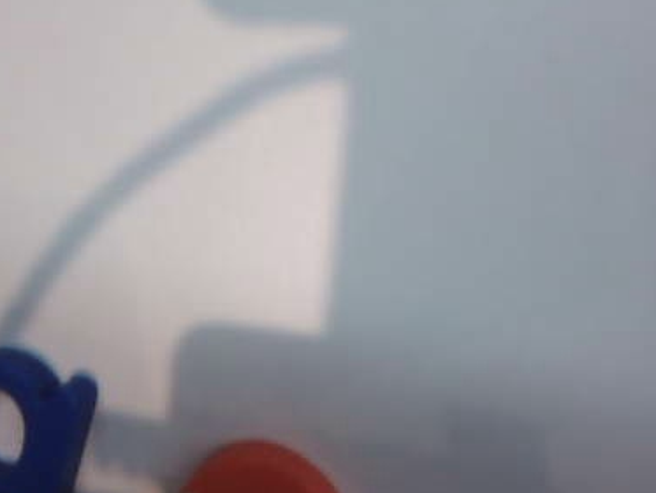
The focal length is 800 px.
sensor-to-surface at (206, 125) distance ... 4 in
measured depth of the surface at (359, 11) ... 4 in
distance from camera to the surface at (421, 83) ... 4 in
